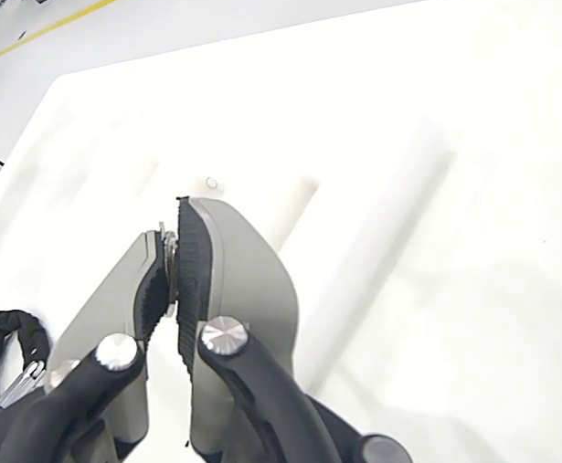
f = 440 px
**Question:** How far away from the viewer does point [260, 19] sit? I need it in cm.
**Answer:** Looks like 161.8 cm.

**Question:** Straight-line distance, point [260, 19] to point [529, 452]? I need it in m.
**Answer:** Straight line: 1.672 m.

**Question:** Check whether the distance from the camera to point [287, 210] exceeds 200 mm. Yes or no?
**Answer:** Yes.

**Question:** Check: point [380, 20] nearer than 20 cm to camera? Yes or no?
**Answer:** No.

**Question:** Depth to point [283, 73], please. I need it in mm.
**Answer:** It's 396 mm away.

